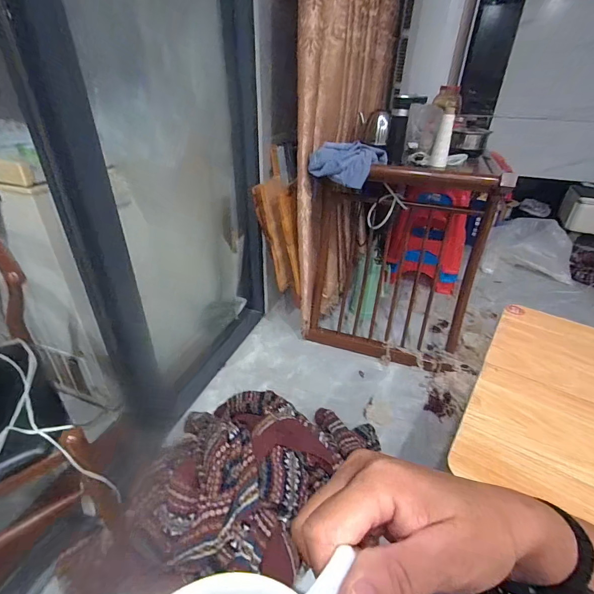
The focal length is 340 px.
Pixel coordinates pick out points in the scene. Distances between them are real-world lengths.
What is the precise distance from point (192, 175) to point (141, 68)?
0.328 metres

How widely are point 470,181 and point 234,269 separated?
0.852m

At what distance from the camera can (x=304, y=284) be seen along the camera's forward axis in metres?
1.240

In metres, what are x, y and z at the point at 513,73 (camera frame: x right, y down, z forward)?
(1.080, -1.112, 1.710)

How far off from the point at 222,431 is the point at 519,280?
1.479 meters

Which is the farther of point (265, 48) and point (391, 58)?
point (391, 58)

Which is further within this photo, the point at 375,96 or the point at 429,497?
the point at 375,96

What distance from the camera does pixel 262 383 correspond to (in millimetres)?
1205

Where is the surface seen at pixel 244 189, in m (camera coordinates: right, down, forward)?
(-0.193, -0.391, 1.253)

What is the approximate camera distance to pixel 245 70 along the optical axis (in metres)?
1.063

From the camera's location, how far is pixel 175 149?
3.485 feet

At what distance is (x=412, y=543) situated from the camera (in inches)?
5.93

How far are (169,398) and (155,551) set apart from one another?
0.657 meters

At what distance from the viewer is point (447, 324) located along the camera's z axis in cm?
133.2

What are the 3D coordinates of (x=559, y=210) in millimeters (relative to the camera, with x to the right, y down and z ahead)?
(1268, -420, 1661)

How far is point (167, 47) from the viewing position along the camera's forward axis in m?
1.021

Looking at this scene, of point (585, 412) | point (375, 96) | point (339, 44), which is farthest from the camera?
point (375, 96)

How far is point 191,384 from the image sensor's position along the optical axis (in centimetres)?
132.0

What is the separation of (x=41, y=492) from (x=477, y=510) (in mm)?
1131

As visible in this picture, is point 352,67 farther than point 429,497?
Yes

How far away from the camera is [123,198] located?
3.224ft

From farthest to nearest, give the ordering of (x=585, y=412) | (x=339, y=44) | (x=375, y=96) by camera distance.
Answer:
1. (x=375, y=96)
2. (x=339, y=44)
3. (x=585, y=412)

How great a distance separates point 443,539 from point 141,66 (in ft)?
4.343
